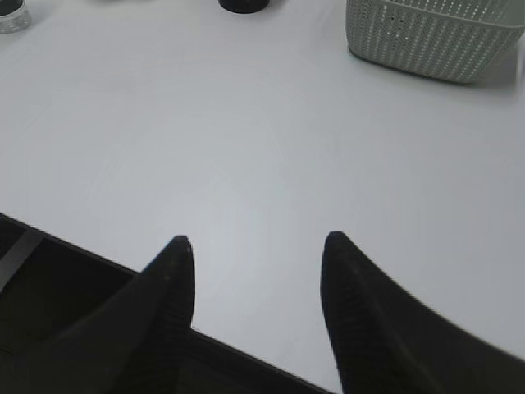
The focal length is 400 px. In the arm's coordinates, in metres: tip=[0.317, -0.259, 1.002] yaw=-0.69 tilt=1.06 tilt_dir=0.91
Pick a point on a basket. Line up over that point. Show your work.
Basket: pixel (435, 37)
Spot straight below the gripper: (268, 390)
Offset right in the picture ≈ 0.185 m
Offset up in the picture ≈ 0.325 m
Picture right, in the arm's axes = (cos(yaw), sin(yaw)) = (cos(-0.69), sin(-0.69)) = (0.771, -0.637)
Picture up, in the arm's axes = (-sin(yaw), cos(yaw)) = (0.637, 0.771)
Move = offset right * picture right + offset up * picture up = 0.185 * (0.771, -0.637) + 0.325 * (0.637, 0.771) = (0.350, 0.133) m
Goal = tip + move = (0.317, -0.259) + (0.350, 0.133) = (0.667, -0.126) m
Distance to move = sqrt(0.350^2 + 0.133^2) = 0.374 m
Lined up to begin with (within 0.02 m)? 0.374 >= 0.02, so no
